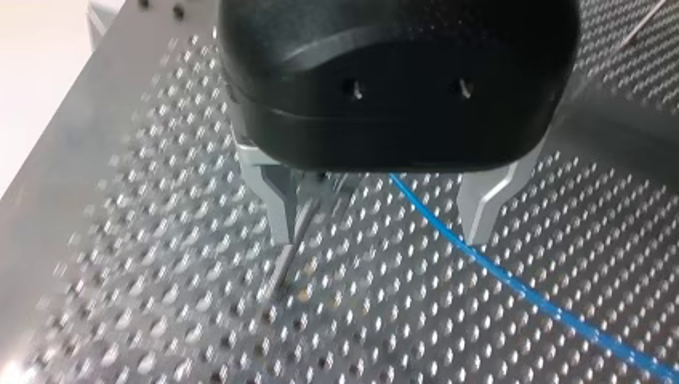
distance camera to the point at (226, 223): 0.327 metres
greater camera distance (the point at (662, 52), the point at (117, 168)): the point at (662, 52)
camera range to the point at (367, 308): 0.325 metres
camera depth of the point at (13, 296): 0.268 metres
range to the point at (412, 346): 0.320 metres
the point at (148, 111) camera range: 0.355 metres
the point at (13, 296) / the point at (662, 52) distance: 0.726 metres
